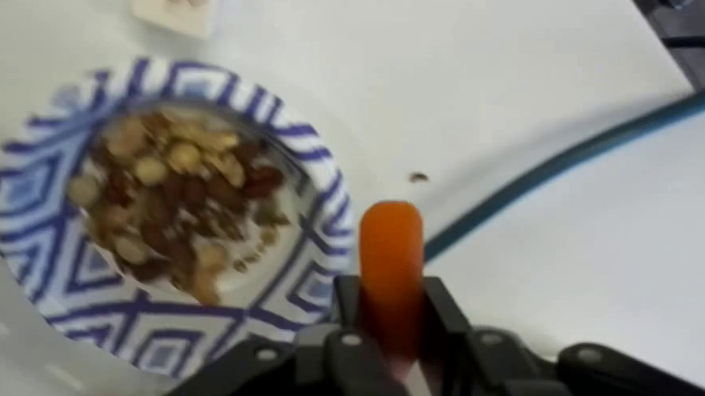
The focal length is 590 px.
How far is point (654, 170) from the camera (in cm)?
25.7
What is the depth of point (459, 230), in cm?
25.1
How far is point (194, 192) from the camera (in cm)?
26.5
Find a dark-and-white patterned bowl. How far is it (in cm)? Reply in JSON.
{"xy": [137, 318], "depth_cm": 28.7}
